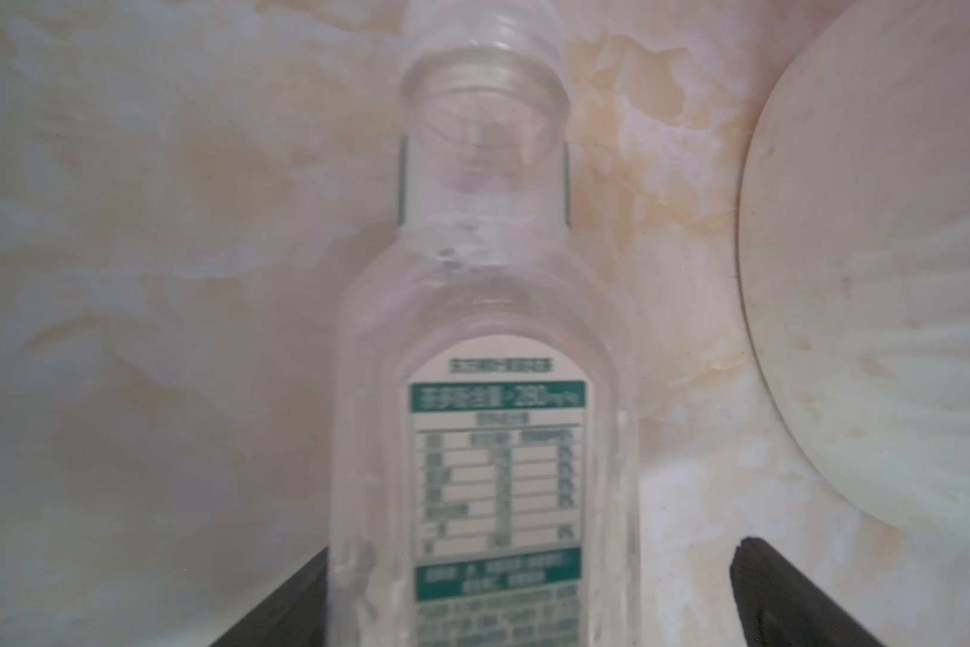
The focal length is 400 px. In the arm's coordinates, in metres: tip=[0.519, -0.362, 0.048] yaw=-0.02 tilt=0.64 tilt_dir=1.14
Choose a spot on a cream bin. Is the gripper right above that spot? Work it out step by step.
Cream bin: at (922, 308)
Going straight down, the gripper lands at: (512, 525)
Offset right in the image ≈ 0.087 m
Offset up in the image ≈ 0.057 m
Image right, in the arm's axes = (cos(yaw), sin(yaw)) = (cos(-0.02), sin(-0.02)) = (1.000, -0.020)
Image up, in the arm's axes = (-sin(yaw), cos(yaw)) = (0.020, 1.000)
Move = offset right · image right + offset up · image up = 0.087 · (1.000, -0.020) + 0.057 · (0.020, 1.000) = (0.088, 0.055) m
New position = tip + move = (0.519, -0.362) + (0.088, 0.055) = (0.607, -0.307) m
Length of the move = √(0.088² + 0.055²) = 0.104 m
Lined up (within 0.02 m)? 0.104 ≥ 0.02, so no
